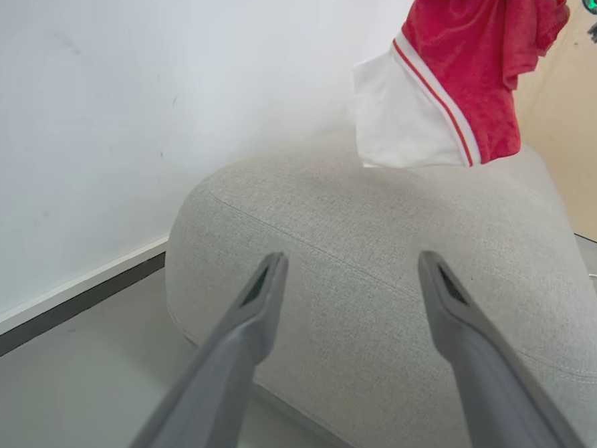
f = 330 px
Prompt: In the actual world, the spot at (438,402) is how far from the grey seat located at (384,301) in inches? Just the number.
Response: 4.4

Prompt: in the picture how much farther away the spot at (100,146) is than the spot at (386,120)
Measure in inches. Just the number.
Response: 7.6

Prompt: What's the distance from my viewpoint to the grey seat located at (384,301) in inches? Just the number.
Response: 12.5

Prompt: Which one is closer up, the spot at (438,402) or the spot at (466,190)?
Response: spot at (438,402)

Prompt: what's the real distance the spot at (156,1) to the spot at (591,138)
Measure in inches. Just the number.
Response: 64.3

Prompt: Is it the spot at (591,138) or the spot at (156,1) that's closer to the camera?
Response: spot at (156,1)

Prompt: Compute the depth of the spot at (426,43) in camera coordinates. Measure in inches. Just the number.
Response: 12.1

